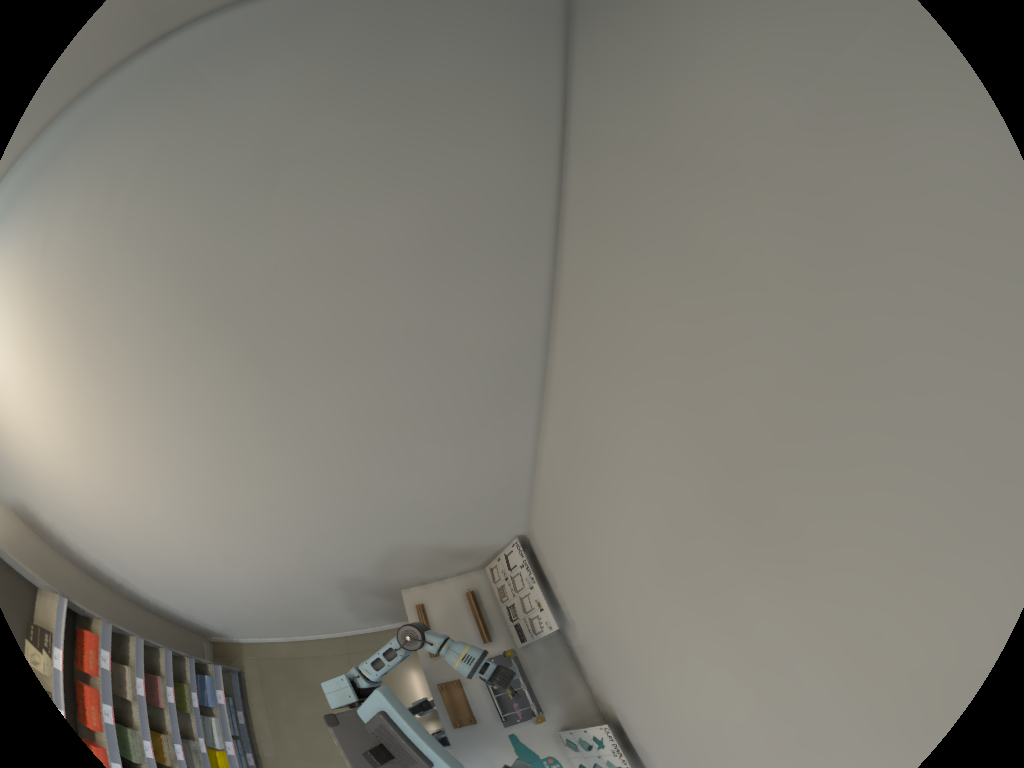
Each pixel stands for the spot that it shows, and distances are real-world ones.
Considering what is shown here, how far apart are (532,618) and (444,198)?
1.385m

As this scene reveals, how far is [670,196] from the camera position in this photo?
306 mm

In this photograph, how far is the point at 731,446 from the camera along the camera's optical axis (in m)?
0.310

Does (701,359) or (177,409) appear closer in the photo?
(701,359)

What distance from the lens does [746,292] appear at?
25.5 cm

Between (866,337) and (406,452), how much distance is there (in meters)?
0.835

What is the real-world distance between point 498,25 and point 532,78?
4.22 inches

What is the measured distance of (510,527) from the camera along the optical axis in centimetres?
124.3

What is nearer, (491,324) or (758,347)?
(758,347)

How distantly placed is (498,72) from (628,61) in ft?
0.641

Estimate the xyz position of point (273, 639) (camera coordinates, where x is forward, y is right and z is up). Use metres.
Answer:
(1.455, -1.684, -1.804)

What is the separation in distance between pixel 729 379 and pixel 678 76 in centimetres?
33.4

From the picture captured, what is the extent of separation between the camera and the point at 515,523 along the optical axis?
1234 millimetres

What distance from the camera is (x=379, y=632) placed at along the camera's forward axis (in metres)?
1.737

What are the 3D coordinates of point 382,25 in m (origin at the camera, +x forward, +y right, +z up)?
(0.244, -0.177, 0.490)

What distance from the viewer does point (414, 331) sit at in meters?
0.586

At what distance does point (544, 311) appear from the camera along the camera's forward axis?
2.178ft

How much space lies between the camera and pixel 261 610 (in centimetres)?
112.3

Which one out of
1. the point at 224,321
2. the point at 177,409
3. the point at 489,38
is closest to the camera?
the point at 489,38

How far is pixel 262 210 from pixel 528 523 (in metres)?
1.308

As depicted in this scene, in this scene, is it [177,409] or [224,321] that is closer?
[224,321]

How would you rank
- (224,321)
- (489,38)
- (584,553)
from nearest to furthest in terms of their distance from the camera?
(489,38) < (224,321) < (584,553)

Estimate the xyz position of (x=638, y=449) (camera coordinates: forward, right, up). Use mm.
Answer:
(487, 195, -101)
